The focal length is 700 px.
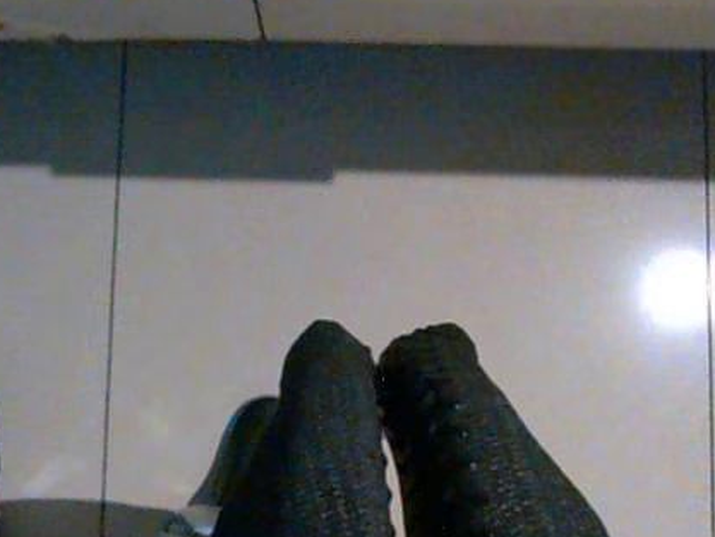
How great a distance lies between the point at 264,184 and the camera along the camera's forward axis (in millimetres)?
660

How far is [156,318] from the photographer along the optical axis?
2.114 ft

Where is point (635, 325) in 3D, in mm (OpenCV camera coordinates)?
(259, 54, 651)

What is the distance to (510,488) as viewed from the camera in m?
0.063

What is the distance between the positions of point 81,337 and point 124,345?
42mm

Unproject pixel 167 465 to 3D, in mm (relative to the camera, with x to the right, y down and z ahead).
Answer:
(-177, 184, 626)

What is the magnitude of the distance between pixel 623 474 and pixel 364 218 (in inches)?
13.39

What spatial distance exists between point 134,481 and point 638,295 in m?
0.501

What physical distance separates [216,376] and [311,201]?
0.187m

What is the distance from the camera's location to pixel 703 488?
25.10 inches

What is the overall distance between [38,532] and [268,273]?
320mm

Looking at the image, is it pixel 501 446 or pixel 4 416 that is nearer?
pixel 501 446

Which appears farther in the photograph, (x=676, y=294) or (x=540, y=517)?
(x=676, y=294)

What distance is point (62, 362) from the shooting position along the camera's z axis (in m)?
0.637

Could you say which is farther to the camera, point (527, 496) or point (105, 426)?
point (105, 426)

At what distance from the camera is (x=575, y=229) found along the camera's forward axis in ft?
2.156

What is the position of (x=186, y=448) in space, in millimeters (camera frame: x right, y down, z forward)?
(-160, 168, 628)

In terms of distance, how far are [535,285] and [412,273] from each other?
11.6cm

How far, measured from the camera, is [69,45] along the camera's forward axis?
66.7cm

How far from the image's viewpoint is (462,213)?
2.149ft

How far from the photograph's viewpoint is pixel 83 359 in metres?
0.638
